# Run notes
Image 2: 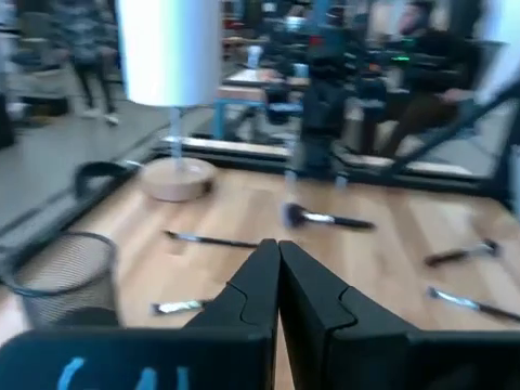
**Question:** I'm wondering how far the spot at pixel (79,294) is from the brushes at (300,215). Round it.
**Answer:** approximately 37cm

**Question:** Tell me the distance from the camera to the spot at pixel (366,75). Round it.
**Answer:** approximately 55cm

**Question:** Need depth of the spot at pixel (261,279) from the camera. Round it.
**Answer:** approximately 8cm

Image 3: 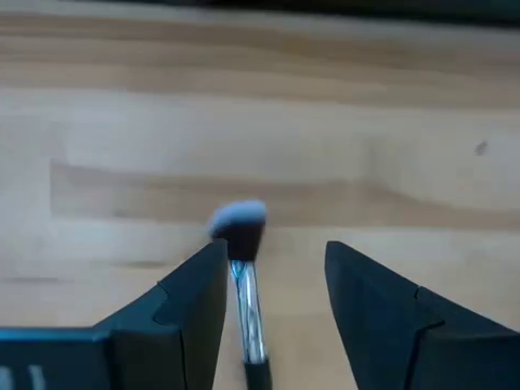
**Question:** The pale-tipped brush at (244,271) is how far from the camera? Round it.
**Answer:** approximately 16cm

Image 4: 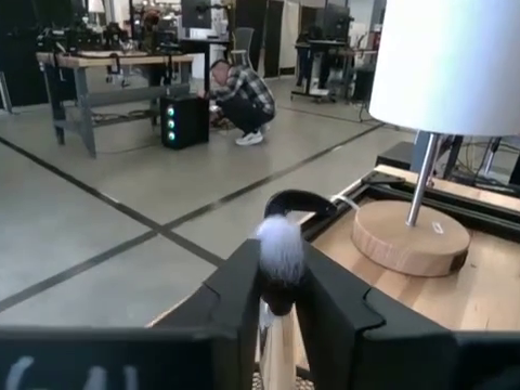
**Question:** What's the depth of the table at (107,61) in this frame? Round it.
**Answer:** approximately 281cm

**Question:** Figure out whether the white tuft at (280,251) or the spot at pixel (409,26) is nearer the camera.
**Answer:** the white tuft at (280,251)

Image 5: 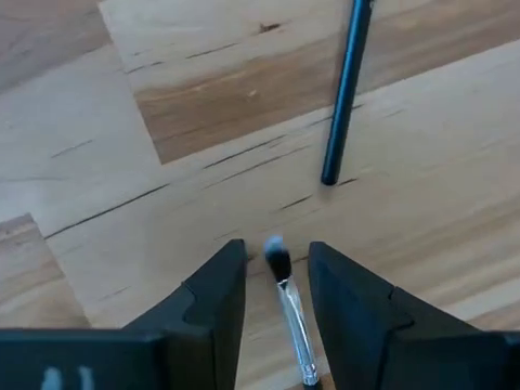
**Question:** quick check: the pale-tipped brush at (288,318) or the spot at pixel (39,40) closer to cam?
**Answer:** the spot at pixel (39,40)

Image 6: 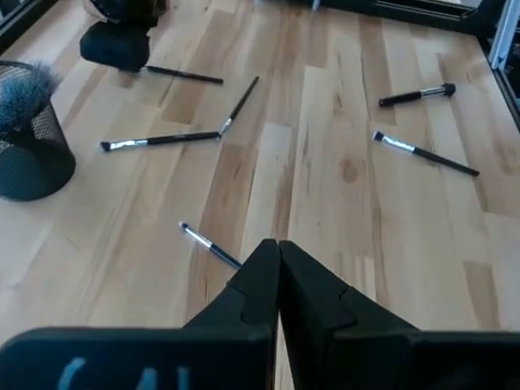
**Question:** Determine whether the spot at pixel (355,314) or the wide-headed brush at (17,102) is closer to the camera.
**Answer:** the spot at pixel (355,314)

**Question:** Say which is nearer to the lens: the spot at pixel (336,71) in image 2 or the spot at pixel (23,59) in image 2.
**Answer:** the spot at pixel (336,71) in image 2

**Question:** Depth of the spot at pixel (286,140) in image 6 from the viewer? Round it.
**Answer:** approximately 43cm

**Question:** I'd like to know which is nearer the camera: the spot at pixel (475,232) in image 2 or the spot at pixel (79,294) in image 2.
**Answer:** the spot at pixel (79,294) in image 2

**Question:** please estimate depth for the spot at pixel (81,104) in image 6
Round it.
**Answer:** approximately 42cm

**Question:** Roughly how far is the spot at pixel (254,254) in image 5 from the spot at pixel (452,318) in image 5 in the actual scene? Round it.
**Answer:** approximately 5cm

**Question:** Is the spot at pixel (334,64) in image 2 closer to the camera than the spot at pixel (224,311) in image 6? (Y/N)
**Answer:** N

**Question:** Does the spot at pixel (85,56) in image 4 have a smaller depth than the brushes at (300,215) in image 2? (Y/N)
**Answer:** N

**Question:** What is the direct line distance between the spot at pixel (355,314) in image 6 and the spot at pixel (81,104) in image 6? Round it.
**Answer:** approximately 45cm

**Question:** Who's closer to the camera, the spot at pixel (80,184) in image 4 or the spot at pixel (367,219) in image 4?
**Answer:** the spot at pixel (367,219) in image 4

